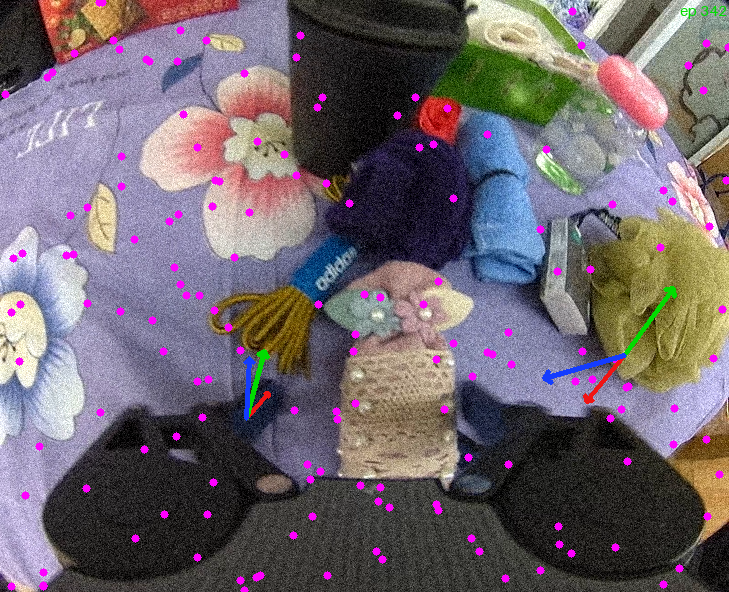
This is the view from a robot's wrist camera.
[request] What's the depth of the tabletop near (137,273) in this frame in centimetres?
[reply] I'd estimate 14.8 centimeters.
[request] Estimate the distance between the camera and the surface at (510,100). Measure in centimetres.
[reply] About 24.6 centimeters from the camera.
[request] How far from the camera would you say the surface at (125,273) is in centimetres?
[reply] 14.6 centimeters from the camera.
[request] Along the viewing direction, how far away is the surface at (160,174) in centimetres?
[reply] Estimated at 16.8 centimeters.
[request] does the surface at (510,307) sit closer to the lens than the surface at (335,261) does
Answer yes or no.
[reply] no
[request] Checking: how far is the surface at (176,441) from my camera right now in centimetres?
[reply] I'd say 7.4 centimeters.
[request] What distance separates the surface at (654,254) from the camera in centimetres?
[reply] I'd estimate 15.4 centimeters.
